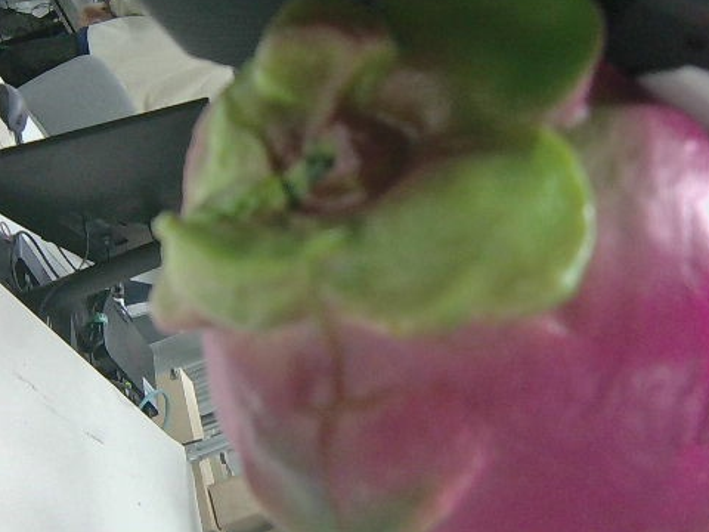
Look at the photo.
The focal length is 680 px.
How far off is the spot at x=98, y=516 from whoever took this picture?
The camera is 94.9 centimetres from the spot at x=98, y=516.
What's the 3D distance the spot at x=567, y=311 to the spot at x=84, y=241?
Roughly 112.3 centimetres.
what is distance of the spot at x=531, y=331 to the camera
I'd say 7.6 centimetres.
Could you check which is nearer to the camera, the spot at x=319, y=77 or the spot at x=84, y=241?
The spot at x=319, y=77 is nearer the lens.
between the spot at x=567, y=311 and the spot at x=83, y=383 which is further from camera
That would be the spot at x=83, y=383.
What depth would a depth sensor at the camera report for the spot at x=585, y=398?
Approximately 7.8 centimetres.
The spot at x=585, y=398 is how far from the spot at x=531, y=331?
Estimated: 1.0 centimetres.
